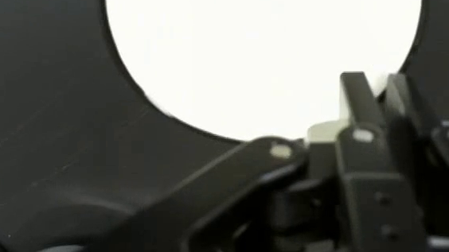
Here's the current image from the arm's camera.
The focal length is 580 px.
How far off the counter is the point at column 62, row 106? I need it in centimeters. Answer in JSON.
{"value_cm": 0.0}
